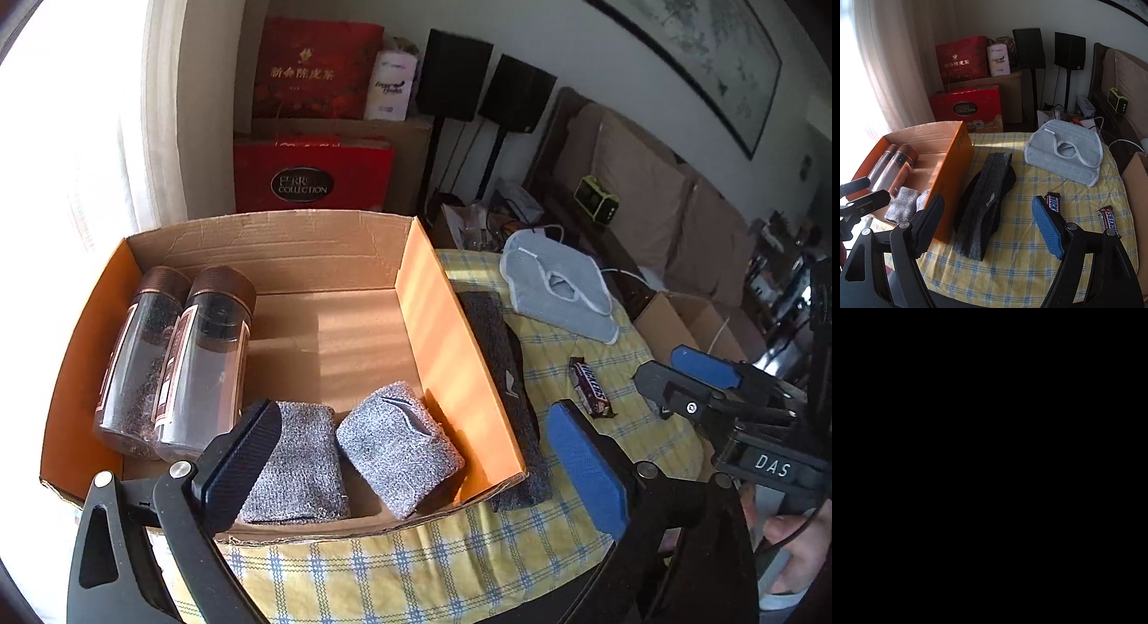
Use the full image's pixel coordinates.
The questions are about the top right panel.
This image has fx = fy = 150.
How far is the dark grey headband seen at (984, 203) away from the spot at (972, 190)?
Options: 2.0 inches | 3.1 inches | 4.9 inches
2.0 inches
Is the spot at (999, 192) nearer to the camera than the spot at (905, 226), or the other way round?
Options: the spot at (999, 192) | the spot at (905, 226)
the spot at (905, 226)
The spot at (1032, 114) and the orange cardboard box seen at (953, 165): which is further from the camera?
Options: the spot at (1032, 114) | the orange cardboard box seen at (953, 165)
the spot at (1032, 114)
